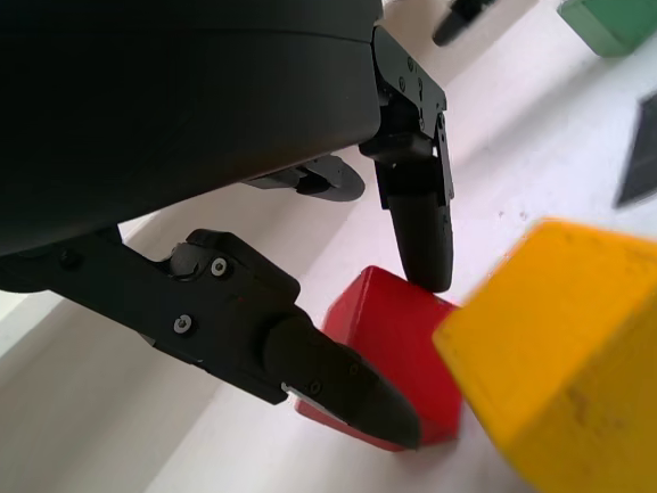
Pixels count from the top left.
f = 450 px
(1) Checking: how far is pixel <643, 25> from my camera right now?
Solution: 251 mm
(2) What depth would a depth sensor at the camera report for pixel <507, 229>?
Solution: 215 mm
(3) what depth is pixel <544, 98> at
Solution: 289 mm
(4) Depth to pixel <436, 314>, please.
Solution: 165 mm
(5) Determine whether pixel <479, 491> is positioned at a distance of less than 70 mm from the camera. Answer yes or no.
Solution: no
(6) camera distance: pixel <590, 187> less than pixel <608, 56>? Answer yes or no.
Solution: yes
